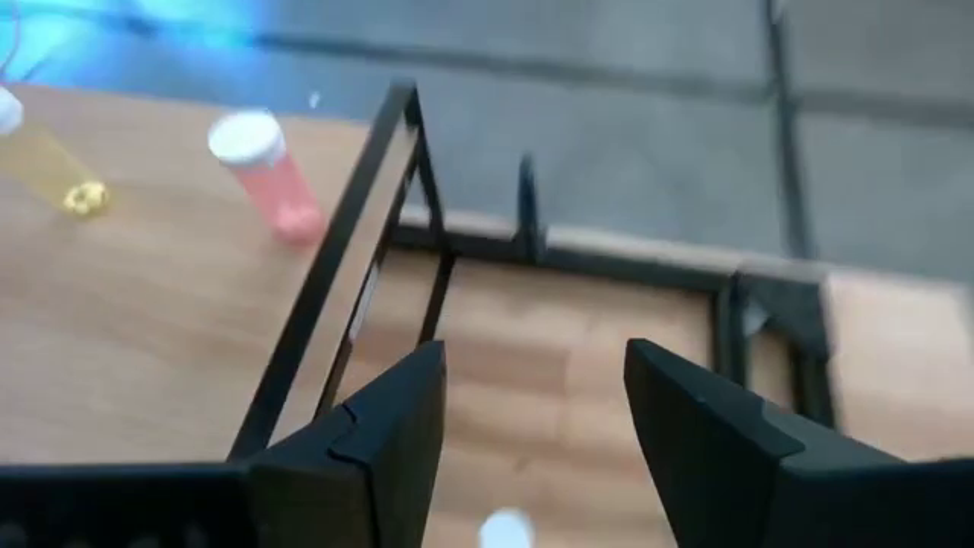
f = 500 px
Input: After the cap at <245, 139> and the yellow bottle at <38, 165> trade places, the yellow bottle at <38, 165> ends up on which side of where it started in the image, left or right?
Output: right
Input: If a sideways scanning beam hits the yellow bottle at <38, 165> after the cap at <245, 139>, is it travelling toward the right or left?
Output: left
